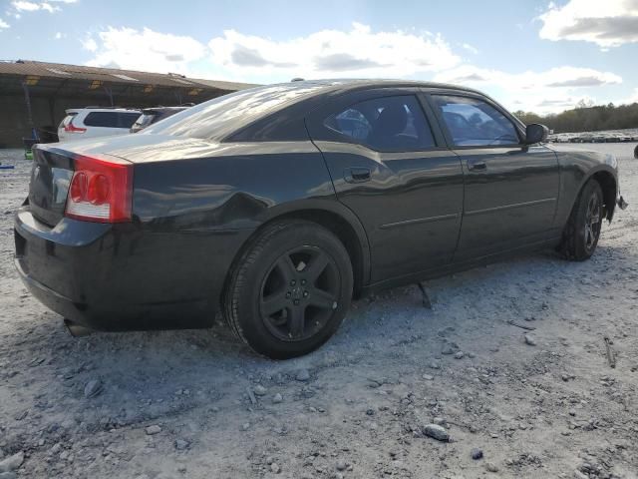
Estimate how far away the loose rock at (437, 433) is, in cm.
220.1
